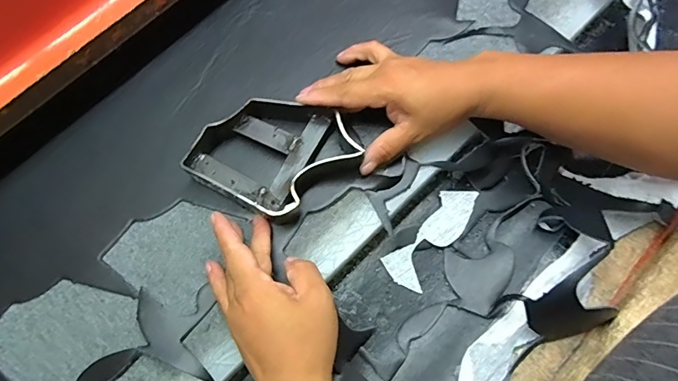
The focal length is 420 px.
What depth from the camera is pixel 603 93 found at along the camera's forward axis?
32.6 cm

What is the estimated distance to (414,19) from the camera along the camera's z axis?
0.441m

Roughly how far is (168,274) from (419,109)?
25.7cm

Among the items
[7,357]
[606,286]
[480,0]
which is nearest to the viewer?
[7,357]

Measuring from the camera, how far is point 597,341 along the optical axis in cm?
34.7

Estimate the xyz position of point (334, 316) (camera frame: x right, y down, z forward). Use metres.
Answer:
(-0.004, 0.091, 0.300)

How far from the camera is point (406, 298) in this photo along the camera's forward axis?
386 mm

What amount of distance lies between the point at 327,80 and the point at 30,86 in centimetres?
24.9

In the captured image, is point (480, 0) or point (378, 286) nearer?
point (378, 286)

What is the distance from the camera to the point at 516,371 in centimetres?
35.4

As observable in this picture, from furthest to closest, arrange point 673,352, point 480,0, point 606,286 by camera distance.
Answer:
point 480,0, point 606,286, point 673,352

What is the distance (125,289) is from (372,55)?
0.307m

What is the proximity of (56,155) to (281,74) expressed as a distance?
0.828 ft

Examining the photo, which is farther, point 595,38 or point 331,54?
point 595,38

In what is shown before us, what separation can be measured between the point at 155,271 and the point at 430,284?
24.6 centimetres

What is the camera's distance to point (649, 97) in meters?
0.314

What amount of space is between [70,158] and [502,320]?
44.2 centimetres

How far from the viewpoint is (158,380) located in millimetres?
330

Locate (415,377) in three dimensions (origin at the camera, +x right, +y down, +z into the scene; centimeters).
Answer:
(6.5, 16.0, 35.7)

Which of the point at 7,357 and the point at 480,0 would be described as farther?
the point at 480,0

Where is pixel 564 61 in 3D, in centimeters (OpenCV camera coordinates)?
(17.9, -10.2, 34.4)

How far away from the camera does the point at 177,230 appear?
368 millimetres

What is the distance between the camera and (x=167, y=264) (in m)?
0.359
